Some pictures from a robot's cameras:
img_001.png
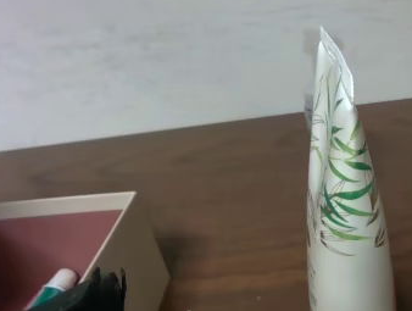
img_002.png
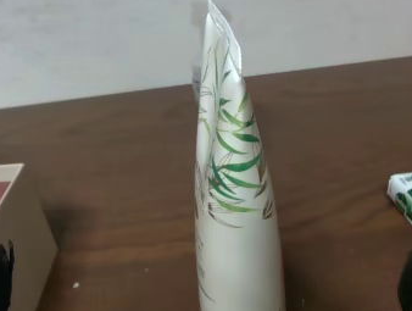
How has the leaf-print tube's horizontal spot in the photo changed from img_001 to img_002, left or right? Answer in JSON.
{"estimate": "left"}

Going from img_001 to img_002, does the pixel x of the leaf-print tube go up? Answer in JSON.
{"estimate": "no"}

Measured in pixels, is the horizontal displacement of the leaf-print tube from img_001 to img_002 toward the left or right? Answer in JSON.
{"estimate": "left"}

